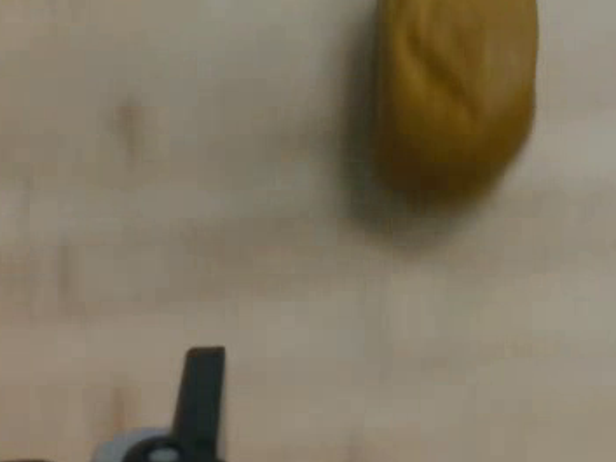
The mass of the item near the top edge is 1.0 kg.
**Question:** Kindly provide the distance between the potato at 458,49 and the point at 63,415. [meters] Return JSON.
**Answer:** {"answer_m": 0.178}

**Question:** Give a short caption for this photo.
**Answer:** Blurry yellow-brown item on a pale surface

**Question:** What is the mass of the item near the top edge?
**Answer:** 1.0 kg

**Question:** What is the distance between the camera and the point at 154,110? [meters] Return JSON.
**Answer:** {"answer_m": 0.377}

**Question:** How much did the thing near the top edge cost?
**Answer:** Can't tell from the photo

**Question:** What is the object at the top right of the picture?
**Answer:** A rounded, yellow-brown item, possibly a potato

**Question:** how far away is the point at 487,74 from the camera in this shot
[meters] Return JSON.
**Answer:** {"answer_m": 0.325}

